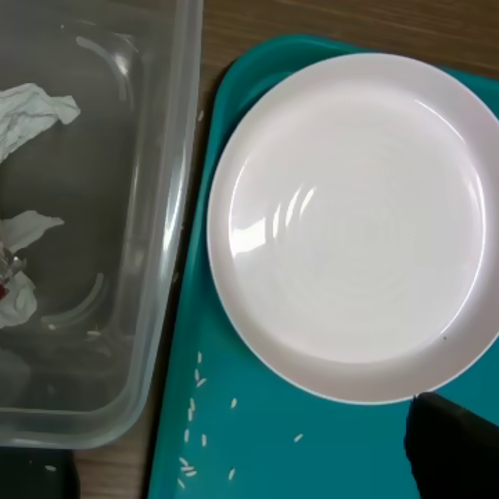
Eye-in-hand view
Is it a move to the right to line the TCP up with the teal tray at (x=305, y=444)? Return JSON.
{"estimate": true}
Teleop check: in the wrist view, should I jog up or down to line up with the teal tray at (x=305, y=444), and how far in cm? Return JSON. Positive means up.
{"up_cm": -14.2}
Find the left/right offset of the plate at (x=368, y=221) relative to the tips of the gripper. Use cm. Return JSON. Count right as positive.
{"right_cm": 10.2}
Looking at this photo, what's the depth of the plate at (x=368, y=221) in cm? Return JSON.
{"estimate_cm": 26.1}
What's the remaining forward stroke to the teal tray at (x=305, y=444) in cm? Return JSON.
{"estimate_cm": 11.3}
